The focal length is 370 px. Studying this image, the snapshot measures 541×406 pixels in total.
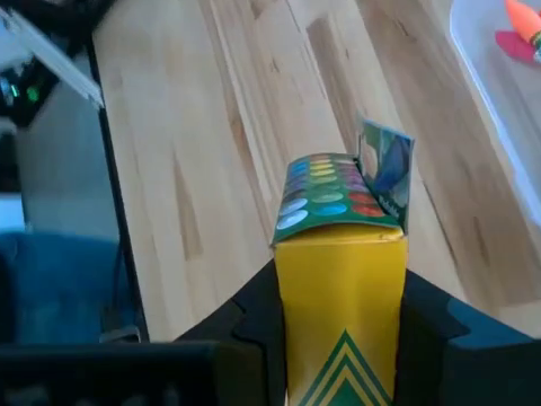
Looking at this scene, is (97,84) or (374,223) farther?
(97,84)

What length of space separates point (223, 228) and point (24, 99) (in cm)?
54.3

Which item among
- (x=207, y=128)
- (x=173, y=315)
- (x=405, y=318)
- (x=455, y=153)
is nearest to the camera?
(x=405, y=318)

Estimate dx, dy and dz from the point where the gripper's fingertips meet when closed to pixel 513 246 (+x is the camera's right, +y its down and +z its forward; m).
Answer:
(0.114, 0.005, 0.082)

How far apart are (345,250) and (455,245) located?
0.169 metres

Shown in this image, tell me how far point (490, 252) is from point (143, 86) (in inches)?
15.91

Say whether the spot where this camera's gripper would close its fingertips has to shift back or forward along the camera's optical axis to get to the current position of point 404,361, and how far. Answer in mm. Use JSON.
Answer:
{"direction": "back", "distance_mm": 34}

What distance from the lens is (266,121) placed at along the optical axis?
312 millimetres

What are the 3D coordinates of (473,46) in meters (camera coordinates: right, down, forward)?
(0.117, -0.090, 0.201)

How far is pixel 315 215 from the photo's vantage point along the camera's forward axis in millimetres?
79

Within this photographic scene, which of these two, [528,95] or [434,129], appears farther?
[434,129]

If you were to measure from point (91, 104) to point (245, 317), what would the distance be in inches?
21.88

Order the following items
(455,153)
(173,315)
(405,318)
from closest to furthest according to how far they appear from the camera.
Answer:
(405,318), (455,153), (173,315)

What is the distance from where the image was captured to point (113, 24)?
495mm

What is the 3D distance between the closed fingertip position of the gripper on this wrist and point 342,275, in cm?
3.6

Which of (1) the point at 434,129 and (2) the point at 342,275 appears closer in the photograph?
(2) the point at 342,275

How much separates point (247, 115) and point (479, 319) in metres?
0.289

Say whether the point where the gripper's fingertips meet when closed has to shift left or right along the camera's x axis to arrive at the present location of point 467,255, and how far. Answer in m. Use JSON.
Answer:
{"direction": "right", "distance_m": 0.097}

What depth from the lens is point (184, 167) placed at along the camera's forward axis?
388 millimetres

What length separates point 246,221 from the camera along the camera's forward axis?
32.8 cm

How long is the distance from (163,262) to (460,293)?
306mm

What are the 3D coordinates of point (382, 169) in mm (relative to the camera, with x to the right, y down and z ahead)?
(28, -8, 90)

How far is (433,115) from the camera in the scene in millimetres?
219

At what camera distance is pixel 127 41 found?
1.543ft

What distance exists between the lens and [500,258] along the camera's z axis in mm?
194

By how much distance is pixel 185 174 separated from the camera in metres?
0.388

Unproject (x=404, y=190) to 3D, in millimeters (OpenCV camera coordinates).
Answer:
(30, -3, 80)
